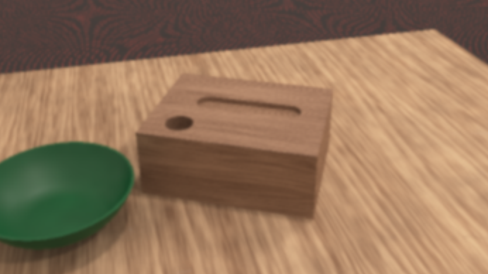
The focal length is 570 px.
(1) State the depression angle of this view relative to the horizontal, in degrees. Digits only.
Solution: 32
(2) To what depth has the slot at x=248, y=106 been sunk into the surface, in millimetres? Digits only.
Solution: 7
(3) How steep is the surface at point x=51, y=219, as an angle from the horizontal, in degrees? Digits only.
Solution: 0
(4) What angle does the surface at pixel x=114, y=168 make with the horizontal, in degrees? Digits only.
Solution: 57
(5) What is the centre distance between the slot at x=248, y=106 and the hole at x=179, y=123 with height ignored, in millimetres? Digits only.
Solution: 78
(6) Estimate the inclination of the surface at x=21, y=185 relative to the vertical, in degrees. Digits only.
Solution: 45
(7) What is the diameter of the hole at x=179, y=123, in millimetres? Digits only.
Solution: 30
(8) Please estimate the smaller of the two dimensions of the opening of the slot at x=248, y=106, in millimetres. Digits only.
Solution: 27
